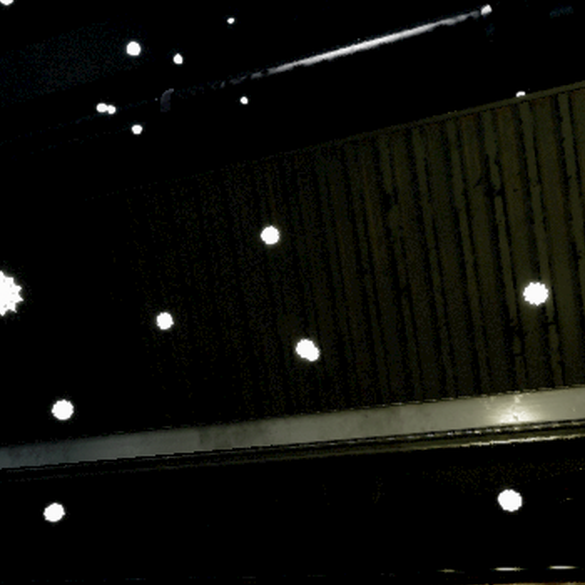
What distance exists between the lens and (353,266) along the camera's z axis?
4884 mm

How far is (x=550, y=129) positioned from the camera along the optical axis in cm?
458

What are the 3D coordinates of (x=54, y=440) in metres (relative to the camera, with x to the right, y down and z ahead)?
(-2.56, 1.59, 5.41)

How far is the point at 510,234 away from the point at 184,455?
3.51 meters

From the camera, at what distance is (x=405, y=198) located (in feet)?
15.7

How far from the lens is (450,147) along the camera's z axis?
15.4ft

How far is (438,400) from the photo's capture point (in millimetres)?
4701

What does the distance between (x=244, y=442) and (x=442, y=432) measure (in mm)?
1763

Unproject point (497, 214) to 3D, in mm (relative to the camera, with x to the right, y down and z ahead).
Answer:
(1667, -611, 4634)

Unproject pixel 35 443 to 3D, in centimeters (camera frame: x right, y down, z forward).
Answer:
(-278, 164, 545)

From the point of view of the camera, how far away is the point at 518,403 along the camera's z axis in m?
4.54

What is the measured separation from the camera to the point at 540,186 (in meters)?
4.57

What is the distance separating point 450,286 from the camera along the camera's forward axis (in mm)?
4741

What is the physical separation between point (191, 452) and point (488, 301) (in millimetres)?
3018

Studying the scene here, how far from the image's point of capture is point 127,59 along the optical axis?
1026cm

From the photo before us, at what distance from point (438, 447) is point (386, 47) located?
5835 mm

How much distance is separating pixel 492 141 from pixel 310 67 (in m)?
4.31
